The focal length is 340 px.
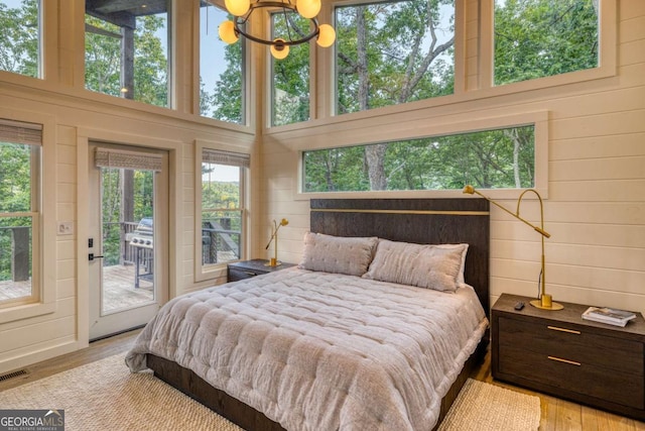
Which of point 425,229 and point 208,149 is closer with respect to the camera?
point 425,229

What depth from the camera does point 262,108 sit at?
16.1 feet

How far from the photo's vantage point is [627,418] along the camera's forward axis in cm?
221

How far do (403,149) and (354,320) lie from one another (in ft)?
7.30

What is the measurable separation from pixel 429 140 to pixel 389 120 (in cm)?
50

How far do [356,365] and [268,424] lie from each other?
27.1 inches

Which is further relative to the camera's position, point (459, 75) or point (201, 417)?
point (459, 75)

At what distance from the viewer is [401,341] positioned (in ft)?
6.07

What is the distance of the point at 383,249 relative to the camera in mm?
3398

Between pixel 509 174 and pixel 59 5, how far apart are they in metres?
4.29

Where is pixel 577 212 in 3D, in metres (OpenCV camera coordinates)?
(2.09, -0.02, 2.80)

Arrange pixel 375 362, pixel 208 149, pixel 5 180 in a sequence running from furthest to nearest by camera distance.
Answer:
pixel 208 149 → pixel 5 180 → pixel 375 362

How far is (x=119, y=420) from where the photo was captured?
2150mm

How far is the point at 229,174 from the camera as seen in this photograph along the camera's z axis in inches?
185

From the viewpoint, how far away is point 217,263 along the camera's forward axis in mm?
4562

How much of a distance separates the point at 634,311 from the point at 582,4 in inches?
98.7

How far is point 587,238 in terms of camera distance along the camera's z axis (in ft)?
9.11

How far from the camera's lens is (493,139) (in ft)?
10.6

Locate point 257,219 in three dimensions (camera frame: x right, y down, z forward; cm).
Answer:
(-94, 6, 495)

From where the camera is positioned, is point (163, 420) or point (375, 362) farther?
point (163, 420)

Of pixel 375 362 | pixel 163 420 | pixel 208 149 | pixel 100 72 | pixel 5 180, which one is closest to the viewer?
pixel 375 362

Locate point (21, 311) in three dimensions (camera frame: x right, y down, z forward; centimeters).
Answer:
(-252, 80, 287)

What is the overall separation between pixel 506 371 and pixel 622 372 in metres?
0.68
